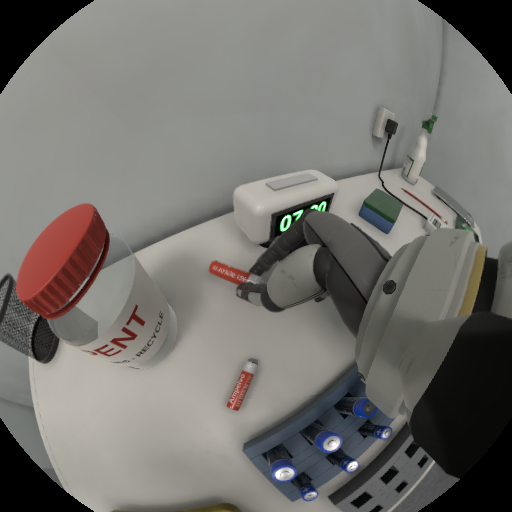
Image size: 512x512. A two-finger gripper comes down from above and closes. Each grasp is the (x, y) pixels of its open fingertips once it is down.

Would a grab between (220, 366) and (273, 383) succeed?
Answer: Yes

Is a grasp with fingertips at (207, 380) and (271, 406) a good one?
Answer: Yes

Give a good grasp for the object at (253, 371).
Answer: [[224, 377], [261, 392]]

